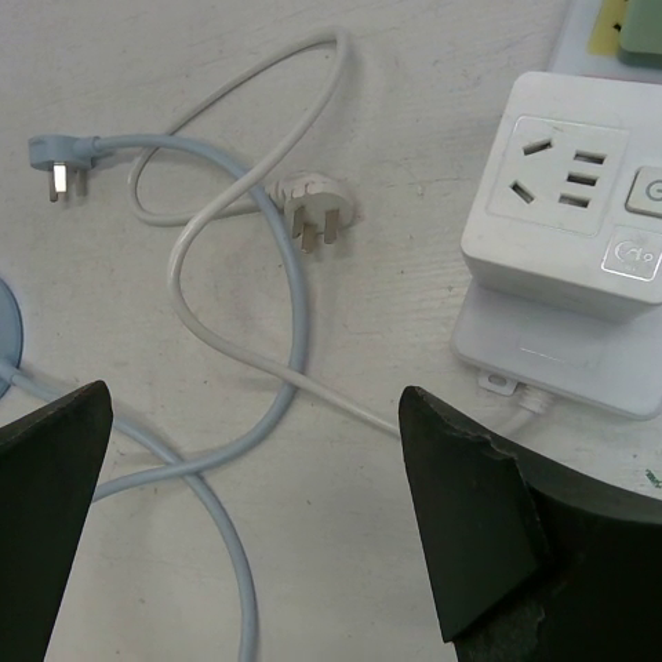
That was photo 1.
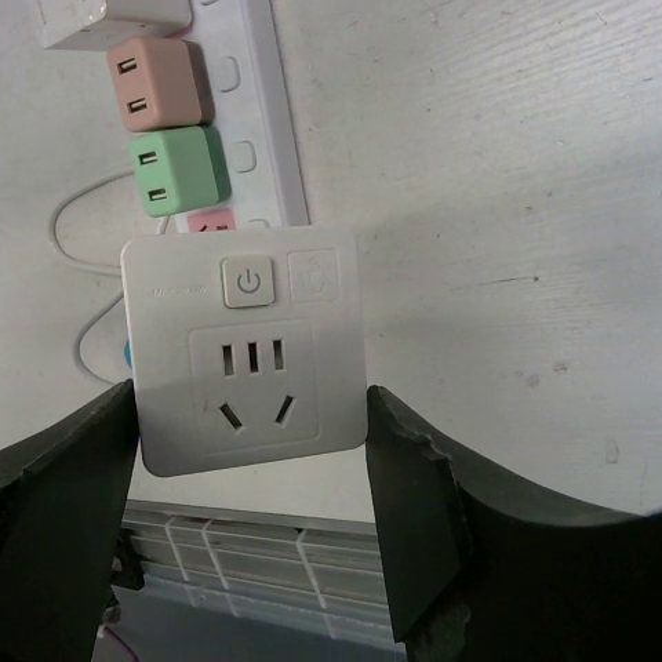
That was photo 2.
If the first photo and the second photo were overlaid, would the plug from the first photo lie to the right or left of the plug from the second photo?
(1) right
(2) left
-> 1
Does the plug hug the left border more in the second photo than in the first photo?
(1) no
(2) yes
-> 2
